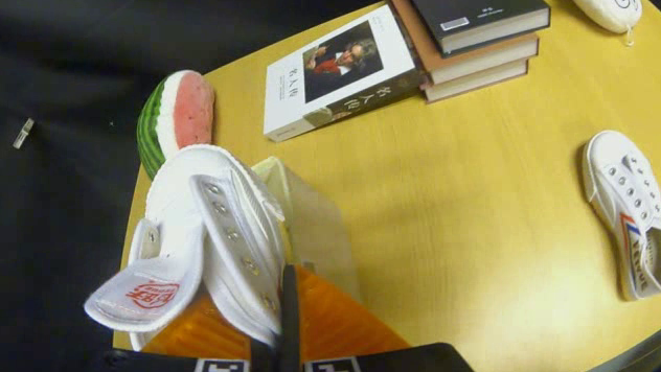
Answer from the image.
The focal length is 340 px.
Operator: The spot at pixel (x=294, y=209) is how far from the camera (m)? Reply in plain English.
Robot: From the lens, the spot at pixel (x=294, y=209) is about 0.307 m away.
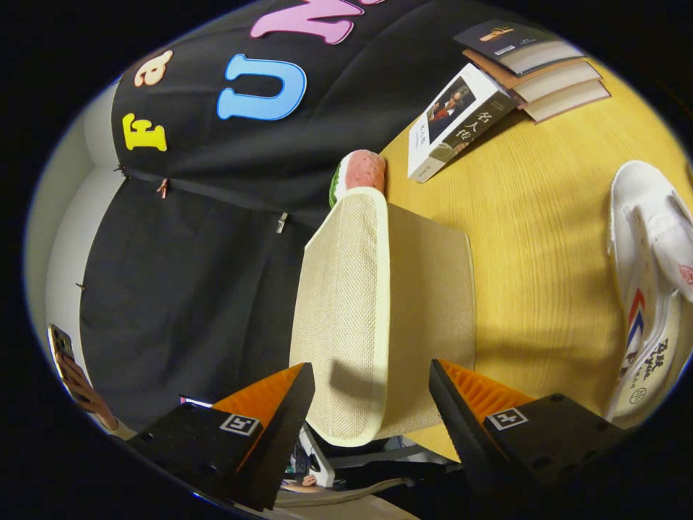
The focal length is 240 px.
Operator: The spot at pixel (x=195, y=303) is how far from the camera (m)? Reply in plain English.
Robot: From the lens, the spot at pixel (x=195, y=303) is about 0.911 m away.
